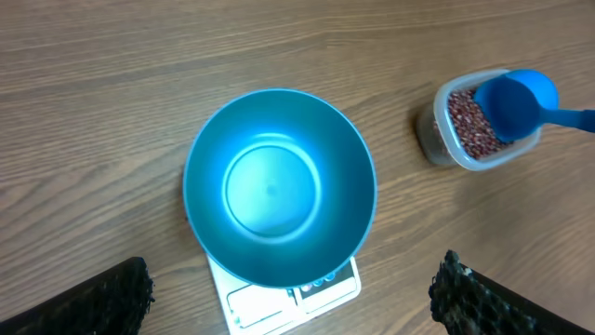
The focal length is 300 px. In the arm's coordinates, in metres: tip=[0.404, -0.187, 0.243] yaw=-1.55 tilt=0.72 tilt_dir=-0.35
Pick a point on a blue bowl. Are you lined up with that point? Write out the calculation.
Blue bowl: pixel (280, 175)
Spot straight below the gripper: (231, 246)
Error right in the image ≈ 0.048 m
Error up in the image ≈ 0.071 m
Image right, in the arm's axes = (cos(yaw), sin(yaw)) = (cos(-1.55), sin(-1.55)) = (0.021, -1.000)
Image up, in the arm's axes = (-sin(yaw), cos(yaw)) = (1.000, 0.021)
Move = error right × image right + error up × image up = 0.048 × (0.021, -1.000) + 0.071 × (1.000, 0.021) = (0.072, -0.047) m
Target = tip + move = (0.404, -0.187) + (0.072, -0.047) = (0.476, -0.234) m
Length of the move = √(0.072² + (-0.047)²) = 0.086 m
Lined up (within 0.02 m)? 0.086 ≥ 0.02, so no
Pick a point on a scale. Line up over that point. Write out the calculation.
Scale: pixel (263, 311)
Spot straight below the gripper: (231, 246)
Error right in the image ≈ 0.042 m
Error up in the image ≈ -0.068 m
Image right, in the arm's axes = (cos(yaw), sin(yaw)) = (cos(-1.55), sin(-1.55)) = (0.021, -1.000)
Image up, in the arm's axes = (-sin(yaw), cos(yaw)) = (1.000, 0.021)
Move = error right × image right + error up × image up = 0.042 × (0.021, -1.000) + (-0.068) × (1.000, 0.021) = (-0.067, -0.043) m
Target = tip + move = (0.404, -0.187) + (-0.067, -0.043) = (0.337, -0.230) m
Length of the move = √((-0.067)² + (-0.043)²) = 0.080 m
Lined up already (within 0.02 m)? 0.080 ≥ 0.02, so no
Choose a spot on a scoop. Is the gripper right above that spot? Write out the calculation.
Scoop: pixel (515, 97)
Spot straight below the gripper: (231, 246)
Error right in the image ≈ 0.326 m
Error up in the image ≈ 0.177 m
Image right, in the arm's axes = (cos(yaw), sin(yaw)) = (cos(-1.55), sin(-1.55)) = (0.021, -1.000)
Image up, in the arm's axes = (-sin(yaw), cos(yaw)) = (1.000, 0.021)
Move = error right × image right + error up × image up = 0.326 × (0.021, -1.000) + 0.177 × (1.000, 0.021) = (0.184, -0.322) m
Target = tip + move = (0.404, -0.187) + (0.184, -0.322) = (0.588, -0.509) m
Length of the move = √(0.184² + (-0.322)²) = 0.371 m
Lined up (within 0.02 m)? 0.371 ≥ 0.02, so no
